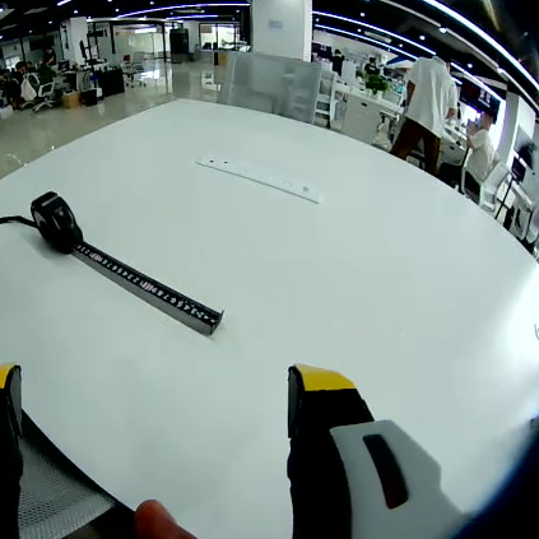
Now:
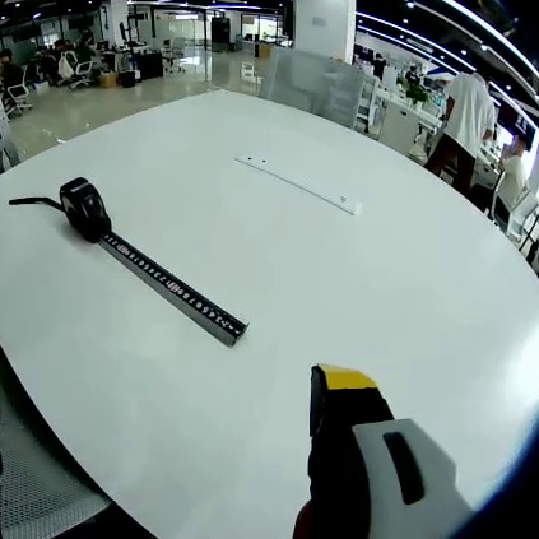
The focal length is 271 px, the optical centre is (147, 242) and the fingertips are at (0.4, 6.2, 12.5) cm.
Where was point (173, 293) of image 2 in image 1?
[148, 292]
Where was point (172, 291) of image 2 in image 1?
[147, 290]
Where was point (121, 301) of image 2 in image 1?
[100, 306]
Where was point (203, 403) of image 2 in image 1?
[189, 393]
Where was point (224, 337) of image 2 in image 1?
[201, 328]
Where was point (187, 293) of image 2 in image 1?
[161, 291]
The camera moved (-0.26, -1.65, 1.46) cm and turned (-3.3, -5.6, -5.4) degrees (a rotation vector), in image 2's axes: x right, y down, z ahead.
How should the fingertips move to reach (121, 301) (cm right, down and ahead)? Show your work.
Same point in image 1: (100, 306)
Lens distortion: small
Without the rotation = (100, 306) rotated by (3.3, 5.6, 5.4) degrees = (122, 286)
Disparity in y = 286 - 301 = -15 px
Pixels from centre = 286 - 242 = 44 px
Depth = (focal length * move down - pixels from centre * move ahead) / disparity = (271 * (-1.65) - 44 * 1.46) / (-15) = (-447.15 - 64.24) / (-15) = -511.39 / (-15) = 34.1 cm
Right of the camera ≈ -3.3 cm
Down from the camera ≈ 7.6 cm
From the fingertips = (right, down, depth) - fingertips = (-3.3, 7.6, 34.1) - (0.4, 6.2, 12.5) = (-3.7, 1.4, 21.6) cm
Between the fingers? no
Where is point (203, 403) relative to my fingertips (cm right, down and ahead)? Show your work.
Same point in image 1: (189, 393)
Lens distortion: too large to triangulate
Depth by eye ≈ 23.6 cm
Right of the camera ≈ 5.7 cm
Down from the camera ≈ 16.3 cm
From the fingertips = (right, down, depth) - fingertips = (5.7, 16.3, 23.6) - (0.4, 6.2, 12.5) = (5.3, 10.1, 11.1) cm
Between the fingers? no
